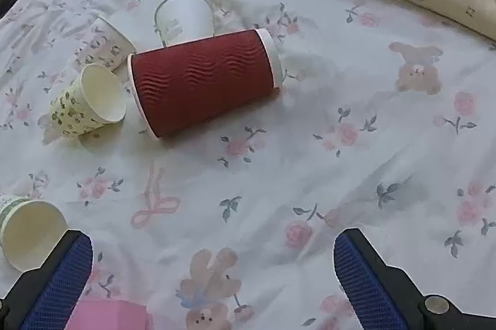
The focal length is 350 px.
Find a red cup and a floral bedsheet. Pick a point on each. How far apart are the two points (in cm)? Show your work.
Red cup: at (184, 86), depth ≈ 29.4 cm
Floral bedsheet: at (485, 173), depth ≈ 20.1 cm
Offset across the image ≈ 23.5 cm
Depth offset = 29.4 − 20.1 = 9.3 cm
Straight-line distance = √(offset across the image² + depth offset²) = √(23.5² + 9.3²) = 25.3 cm
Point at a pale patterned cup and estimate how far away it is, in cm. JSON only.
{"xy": [91, 103], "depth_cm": 34.0}
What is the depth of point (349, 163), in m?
0.262
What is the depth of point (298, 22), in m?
0.352
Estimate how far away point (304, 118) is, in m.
0.300
